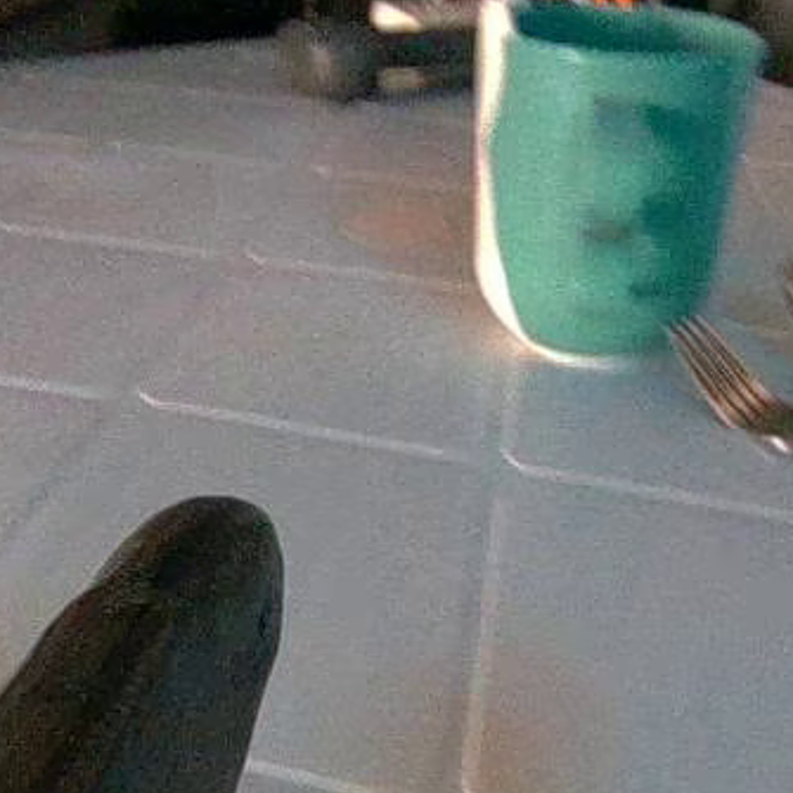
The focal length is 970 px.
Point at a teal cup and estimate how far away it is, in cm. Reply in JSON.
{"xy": [609, 114], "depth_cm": 24.5}
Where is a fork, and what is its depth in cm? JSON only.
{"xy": [746, 408], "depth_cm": 28.2}
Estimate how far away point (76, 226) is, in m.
0.385
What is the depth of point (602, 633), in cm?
20.9
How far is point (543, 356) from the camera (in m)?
0.308
